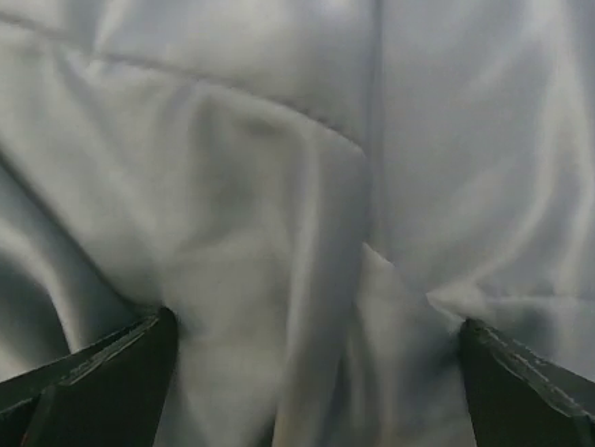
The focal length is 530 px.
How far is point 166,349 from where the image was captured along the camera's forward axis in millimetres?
144

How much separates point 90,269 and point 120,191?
0.071 ft

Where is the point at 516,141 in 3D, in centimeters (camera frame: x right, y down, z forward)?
(6.3, -2.4, 15.1)

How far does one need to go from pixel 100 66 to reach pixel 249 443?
10.3 cm

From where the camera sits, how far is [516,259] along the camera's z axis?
14.5cm

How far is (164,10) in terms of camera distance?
5.30 inches

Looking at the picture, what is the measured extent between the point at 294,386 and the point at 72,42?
0.099 meters

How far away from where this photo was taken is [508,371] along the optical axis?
105 millimetres

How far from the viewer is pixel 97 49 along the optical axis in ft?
0.430

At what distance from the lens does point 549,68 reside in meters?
0.153

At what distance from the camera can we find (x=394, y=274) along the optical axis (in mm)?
139

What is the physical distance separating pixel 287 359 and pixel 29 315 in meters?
0.064

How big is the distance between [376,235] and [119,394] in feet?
0.242

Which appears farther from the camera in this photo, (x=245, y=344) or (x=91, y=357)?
(x=245, y=344)

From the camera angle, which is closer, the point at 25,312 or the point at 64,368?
the point at 64,368

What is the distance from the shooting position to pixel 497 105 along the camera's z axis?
5.95 inches

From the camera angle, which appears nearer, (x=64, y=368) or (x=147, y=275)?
(x=64, y=368)

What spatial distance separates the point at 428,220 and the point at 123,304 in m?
0.084

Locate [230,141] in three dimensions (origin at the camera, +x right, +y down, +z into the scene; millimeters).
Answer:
(-16, -20, 132)

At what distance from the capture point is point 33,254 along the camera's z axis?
13.1 centimetres

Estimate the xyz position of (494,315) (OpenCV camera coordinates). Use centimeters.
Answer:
(5.5, 2.5, 14.2)
